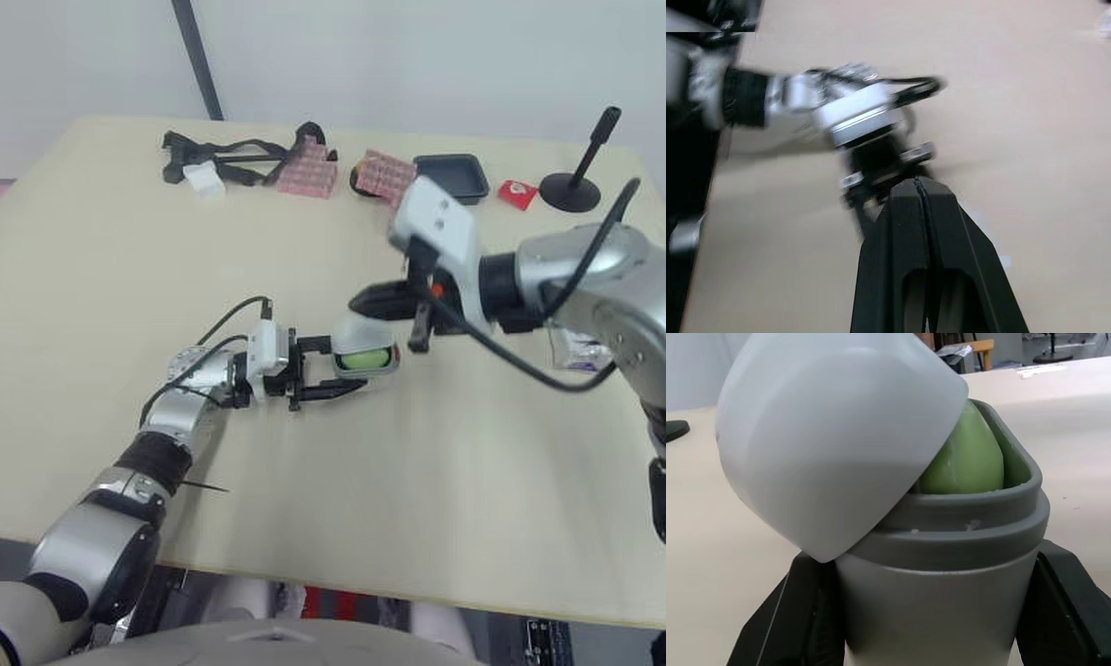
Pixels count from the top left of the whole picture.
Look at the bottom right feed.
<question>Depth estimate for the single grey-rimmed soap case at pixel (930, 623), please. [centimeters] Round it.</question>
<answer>7 centimeters from the camera.</answer>
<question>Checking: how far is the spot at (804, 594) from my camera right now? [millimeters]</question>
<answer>I'd say 68 millimeters.</answer>
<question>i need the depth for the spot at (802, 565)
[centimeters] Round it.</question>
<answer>The depth is 8 centimeters.</answer>
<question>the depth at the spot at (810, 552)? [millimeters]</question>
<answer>Looks like 71 millimeters.</answer>
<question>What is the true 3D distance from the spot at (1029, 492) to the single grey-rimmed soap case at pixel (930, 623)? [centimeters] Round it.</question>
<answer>Estimated: 3 centimeters.</answer>
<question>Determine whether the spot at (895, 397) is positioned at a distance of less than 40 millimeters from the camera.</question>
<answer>No</answer>
